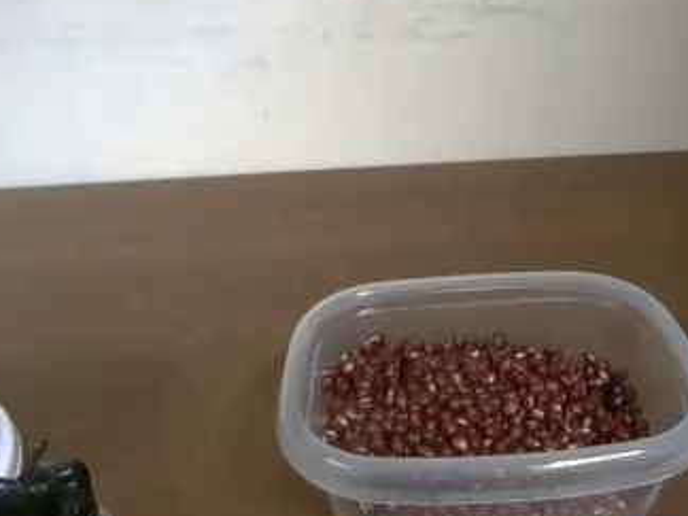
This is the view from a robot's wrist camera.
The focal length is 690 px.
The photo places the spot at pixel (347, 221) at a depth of 539 mm.
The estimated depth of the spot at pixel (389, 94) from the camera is 595 mm.
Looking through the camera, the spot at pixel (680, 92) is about 581 mm away.
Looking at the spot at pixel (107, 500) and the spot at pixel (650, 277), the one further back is the spot at pixel (650, 277).
